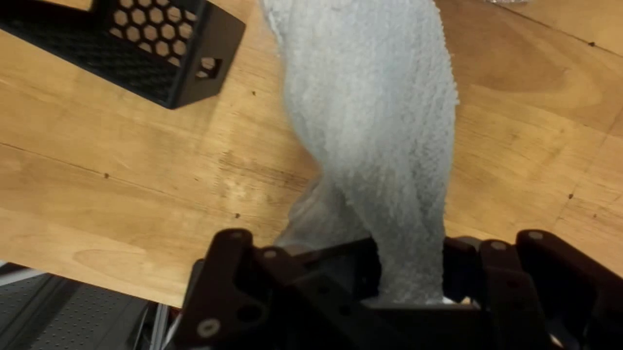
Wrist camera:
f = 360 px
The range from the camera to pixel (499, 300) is 85 millimeters.
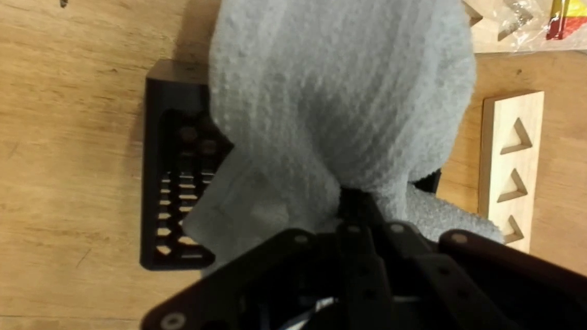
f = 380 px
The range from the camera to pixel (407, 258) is 107 millimeters.
